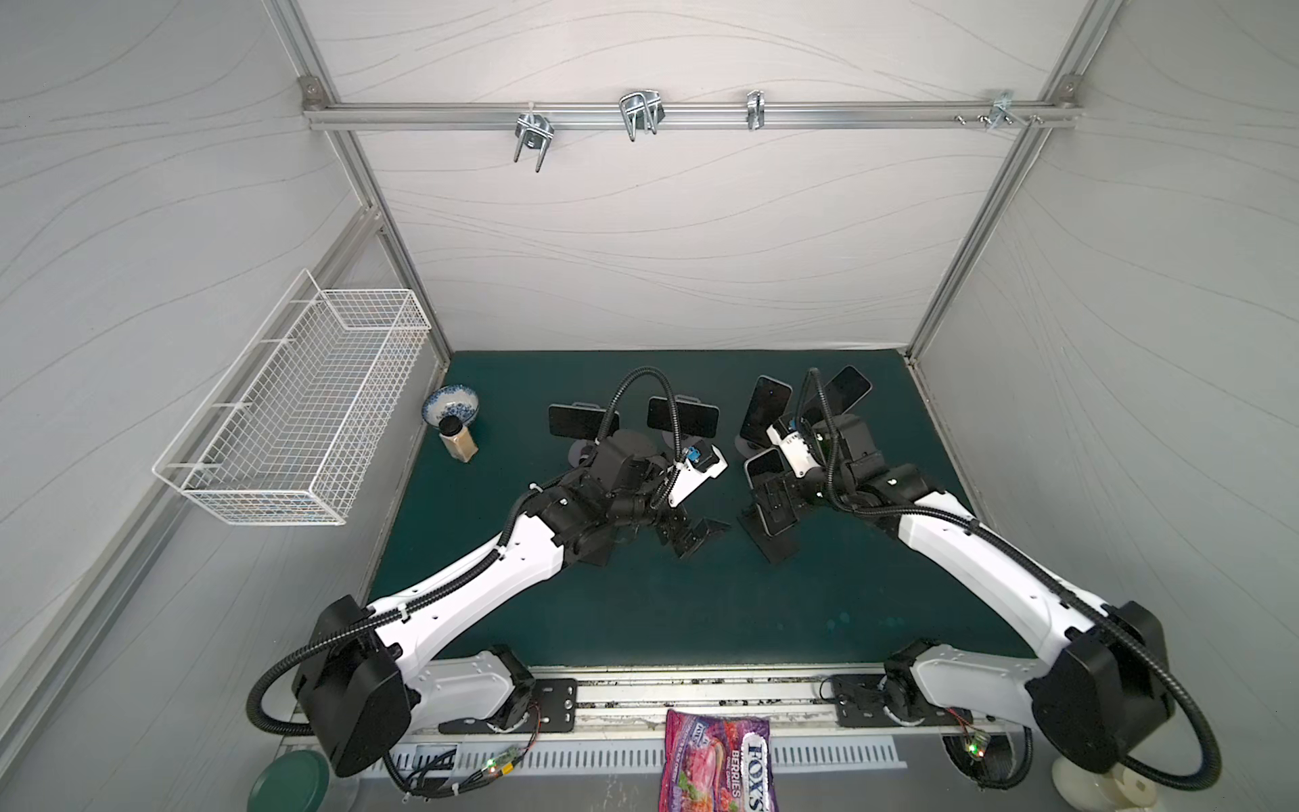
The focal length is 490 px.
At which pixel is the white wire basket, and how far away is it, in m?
(289, 427), 0.699 m
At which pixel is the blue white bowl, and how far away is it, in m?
(459, 400), 1.110 m
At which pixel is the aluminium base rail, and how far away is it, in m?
(538, 701), 0.750 m
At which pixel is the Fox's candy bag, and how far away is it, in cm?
(710, 764), 68.4 cm
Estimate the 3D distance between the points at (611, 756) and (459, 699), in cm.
28.7
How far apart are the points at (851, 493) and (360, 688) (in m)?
0.54
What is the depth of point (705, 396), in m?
1.00
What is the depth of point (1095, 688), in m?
0.40
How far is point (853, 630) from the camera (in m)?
0.83
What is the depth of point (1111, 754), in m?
0.41
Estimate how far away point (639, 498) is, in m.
0.64
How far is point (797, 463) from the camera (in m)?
0.74
